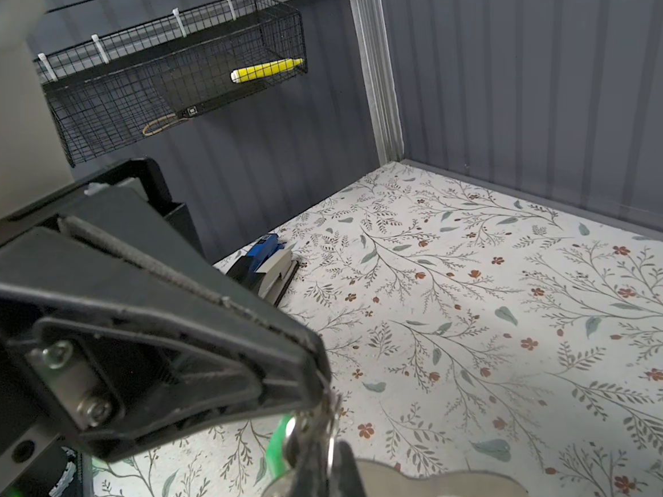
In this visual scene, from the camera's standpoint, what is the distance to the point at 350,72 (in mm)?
819

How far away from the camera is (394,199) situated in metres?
0.75

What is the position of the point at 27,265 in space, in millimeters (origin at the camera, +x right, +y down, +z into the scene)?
(-70, 4, 88)

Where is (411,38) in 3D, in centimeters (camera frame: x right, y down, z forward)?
(15.5, -38.1, 74.0)

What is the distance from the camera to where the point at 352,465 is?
0.275 ft

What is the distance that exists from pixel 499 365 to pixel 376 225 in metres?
0.34

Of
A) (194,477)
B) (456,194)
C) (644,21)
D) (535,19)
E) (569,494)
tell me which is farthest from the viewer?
(456,194)

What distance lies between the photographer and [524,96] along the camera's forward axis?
1.984ft

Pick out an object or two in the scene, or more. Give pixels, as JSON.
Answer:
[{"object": "green tag", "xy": [277, 448]}]

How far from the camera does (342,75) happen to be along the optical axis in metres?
0.81

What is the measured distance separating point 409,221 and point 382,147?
0.960 feet

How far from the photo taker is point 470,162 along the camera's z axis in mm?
768

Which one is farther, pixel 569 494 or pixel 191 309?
pixel 569 494

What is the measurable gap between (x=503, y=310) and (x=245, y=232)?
0.52 meters

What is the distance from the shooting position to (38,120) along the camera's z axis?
0.11 meters

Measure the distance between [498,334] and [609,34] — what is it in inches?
14.75

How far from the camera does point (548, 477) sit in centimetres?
32.5

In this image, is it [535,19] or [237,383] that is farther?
[535,19]
